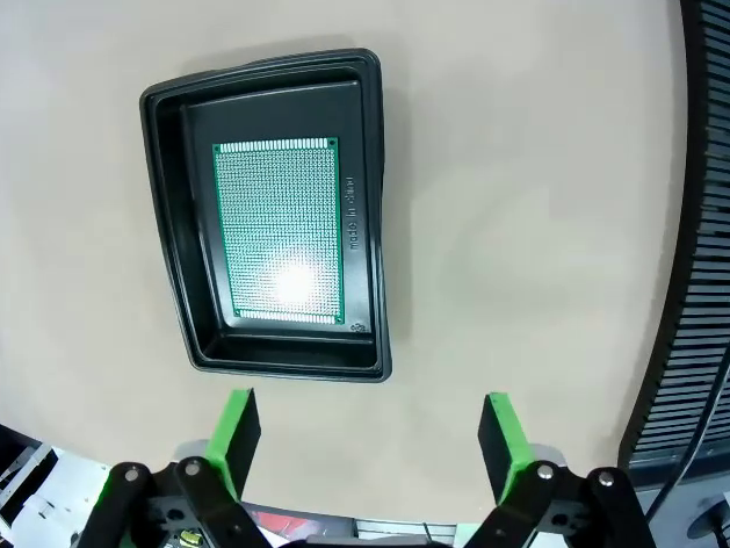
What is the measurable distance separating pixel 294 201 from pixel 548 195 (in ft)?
0.494

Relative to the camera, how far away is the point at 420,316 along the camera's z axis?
0.263 metres

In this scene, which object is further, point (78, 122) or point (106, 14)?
point (78, 122)

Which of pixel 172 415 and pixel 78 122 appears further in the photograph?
pixel 172 415

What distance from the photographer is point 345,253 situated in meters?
0.254

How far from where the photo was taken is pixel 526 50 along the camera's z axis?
7.64 inches

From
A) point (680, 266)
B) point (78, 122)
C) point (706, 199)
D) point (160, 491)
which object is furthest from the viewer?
point (78, 122)

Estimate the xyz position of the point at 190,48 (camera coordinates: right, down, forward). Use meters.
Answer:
(-0.109, -0.142, 0.218)

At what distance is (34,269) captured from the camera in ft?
1.003

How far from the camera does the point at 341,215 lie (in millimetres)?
245

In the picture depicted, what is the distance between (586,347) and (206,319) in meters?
0.264

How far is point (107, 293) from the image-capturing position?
29.9 centimetres

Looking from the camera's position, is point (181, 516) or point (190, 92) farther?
point (190, 92)

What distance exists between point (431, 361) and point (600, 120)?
0.189m

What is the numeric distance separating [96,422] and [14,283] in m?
0.176

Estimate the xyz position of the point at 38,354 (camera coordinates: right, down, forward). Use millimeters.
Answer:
(-359, 86, 351)

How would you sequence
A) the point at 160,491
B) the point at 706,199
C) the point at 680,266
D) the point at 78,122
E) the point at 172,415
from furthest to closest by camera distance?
the point at 172,415 > the point at 78,122 > the point at 680,266 > the point at 706,199 > the point at 160,491

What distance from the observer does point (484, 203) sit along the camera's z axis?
231 millimetres

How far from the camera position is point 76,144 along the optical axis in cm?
25.3

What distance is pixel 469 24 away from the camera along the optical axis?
194 mm

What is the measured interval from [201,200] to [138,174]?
56 millimetres

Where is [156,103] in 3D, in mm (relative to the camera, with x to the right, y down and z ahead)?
(-121, -99, 206)

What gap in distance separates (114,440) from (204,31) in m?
0.414
